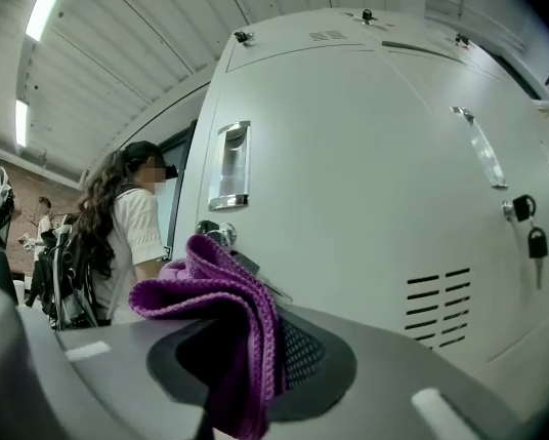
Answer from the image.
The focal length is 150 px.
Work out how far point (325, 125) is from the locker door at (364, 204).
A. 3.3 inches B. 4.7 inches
A
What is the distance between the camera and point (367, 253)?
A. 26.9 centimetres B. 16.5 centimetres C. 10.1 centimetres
C
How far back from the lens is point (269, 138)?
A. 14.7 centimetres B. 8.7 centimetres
A
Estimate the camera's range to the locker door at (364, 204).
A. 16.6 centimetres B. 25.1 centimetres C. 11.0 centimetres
C
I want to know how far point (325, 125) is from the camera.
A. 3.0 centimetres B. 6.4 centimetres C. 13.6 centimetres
C
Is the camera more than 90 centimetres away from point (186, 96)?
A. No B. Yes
B
